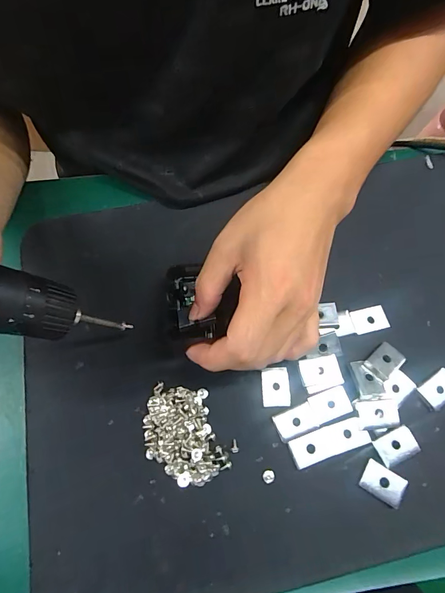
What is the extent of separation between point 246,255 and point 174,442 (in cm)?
13.6

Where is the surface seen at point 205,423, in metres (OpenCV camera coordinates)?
(-0.012, 0.091, 0.243)

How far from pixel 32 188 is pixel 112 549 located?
0.287 m

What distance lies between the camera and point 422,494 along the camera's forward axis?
0.233 metres

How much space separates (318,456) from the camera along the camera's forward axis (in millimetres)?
236

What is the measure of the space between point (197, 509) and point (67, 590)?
90 mm

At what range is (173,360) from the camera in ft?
0.852

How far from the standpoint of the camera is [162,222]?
30.5 cm

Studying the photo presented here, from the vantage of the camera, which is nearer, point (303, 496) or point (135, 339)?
point (303, 496)

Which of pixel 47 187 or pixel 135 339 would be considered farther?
pixel 47 187

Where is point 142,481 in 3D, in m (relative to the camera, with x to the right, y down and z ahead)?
(-0.054, 0.125, 0.228)

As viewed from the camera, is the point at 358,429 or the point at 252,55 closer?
the point at 252,55

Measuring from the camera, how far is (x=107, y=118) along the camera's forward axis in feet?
0.858

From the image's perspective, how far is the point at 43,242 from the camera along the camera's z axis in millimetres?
294

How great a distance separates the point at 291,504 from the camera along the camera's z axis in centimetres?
22.9

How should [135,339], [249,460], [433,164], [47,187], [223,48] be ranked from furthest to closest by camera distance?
[433,164] → [47,187] → [135,339] → [249,460] → [223,48]

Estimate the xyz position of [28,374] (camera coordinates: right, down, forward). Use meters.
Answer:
(-0.144, 0.058, 0.253)

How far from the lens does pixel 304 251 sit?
0.207 metres

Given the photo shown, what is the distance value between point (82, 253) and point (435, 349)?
296 mm

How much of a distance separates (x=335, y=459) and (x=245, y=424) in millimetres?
67

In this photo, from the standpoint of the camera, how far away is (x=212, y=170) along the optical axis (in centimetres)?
30.2

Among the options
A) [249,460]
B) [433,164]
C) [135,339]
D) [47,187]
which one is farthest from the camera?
[433,164]

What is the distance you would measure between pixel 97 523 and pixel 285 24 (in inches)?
12.71
